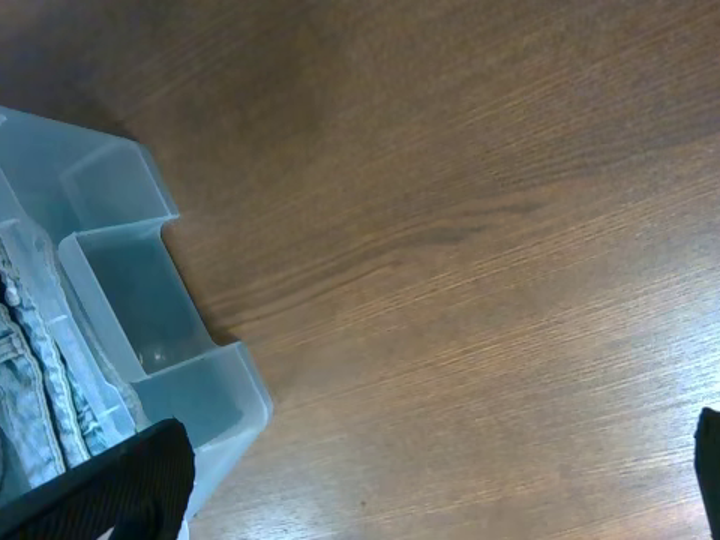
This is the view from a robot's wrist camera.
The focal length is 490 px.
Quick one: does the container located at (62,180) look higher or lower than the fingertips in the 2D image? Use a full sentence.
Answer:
The container located at (62,180) is higher in the 2D image.
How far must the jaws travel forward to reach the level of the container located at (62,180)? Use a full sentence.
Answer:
Depth-wise, along the approach, the container located at (62,180) lies in front of the fingers by 28.6 cm.
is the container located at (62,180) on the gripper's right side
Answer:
no
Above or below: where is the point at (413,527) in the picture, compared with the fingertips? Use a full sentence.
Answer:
The point at (413,527) appears below the fingertips in the picture.
